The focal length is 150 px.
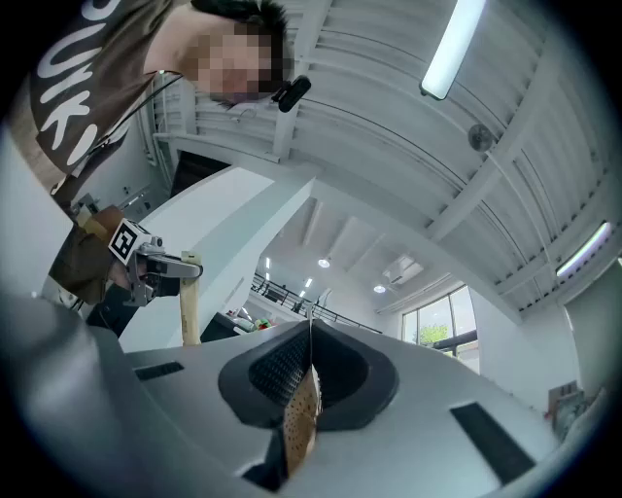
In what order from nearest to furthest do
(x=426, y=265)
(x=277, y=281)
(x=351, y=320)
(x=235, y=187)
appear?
(x=235, y=187)
(x=426, y=265)
(x=351, y=320)
(x=277, y=281)

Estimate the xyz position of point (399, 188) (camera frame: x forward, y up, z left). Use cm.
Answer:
(134.1, 64.4, -92.5)

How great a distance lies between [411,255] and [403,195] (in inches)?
178.54

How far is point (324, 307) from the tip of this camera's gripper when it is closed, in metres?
7.315

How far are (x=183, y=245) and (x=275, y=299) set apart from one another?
6573 millimetres

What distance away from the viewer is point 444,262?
1.421 metres

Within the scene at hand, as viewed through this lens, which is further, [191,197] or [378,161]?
[378,161]

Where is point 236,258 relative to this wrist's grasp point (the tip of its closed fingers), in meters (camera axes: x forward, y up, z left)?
(0.550, 0.010, 0.354)

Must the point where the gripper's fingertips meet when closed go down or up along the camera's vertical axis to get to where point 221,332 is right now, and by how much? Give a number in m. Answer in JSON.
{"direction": "down", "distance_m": 0.394}

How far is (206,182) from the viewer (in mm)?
1201

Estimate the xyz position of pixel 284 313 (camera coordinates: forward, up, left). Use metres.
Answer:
(6.254, -2.915, 1.252)

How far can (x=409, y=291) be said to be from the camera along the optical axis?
548.2 cm

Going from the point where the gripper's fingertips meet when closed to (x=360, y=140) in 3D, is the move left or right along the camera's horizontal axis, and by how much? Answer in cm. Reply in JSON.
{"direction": "right", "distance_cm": 46.5}

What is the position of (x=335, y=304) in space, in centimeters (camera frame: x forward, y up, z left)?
(703.4, -279.3, -119.6)

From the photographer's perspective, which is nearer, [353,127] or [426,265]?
[353,127]

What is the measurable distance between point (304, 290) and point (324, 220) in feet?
12.199

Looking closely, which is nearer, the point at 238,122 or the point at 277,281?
the point at 238,122

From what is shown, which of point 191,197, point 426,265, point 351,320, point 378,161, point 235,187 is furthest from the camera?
point 351,320

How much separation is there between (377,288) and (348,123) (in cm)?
636.8

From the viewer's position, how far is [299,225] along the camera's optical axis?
7.215m

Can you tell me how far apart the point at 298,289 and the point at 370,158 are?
281.02 inches

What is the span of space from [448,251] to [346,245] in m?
5.306

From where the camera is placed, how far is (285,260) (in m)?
7.920

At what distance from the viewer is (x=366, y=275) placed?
292.92 inches

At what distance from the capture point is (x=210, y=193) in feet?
3.991

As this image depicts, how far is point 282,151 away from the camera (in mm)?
1365

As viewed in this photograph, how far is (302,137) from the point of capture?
4.361 feet
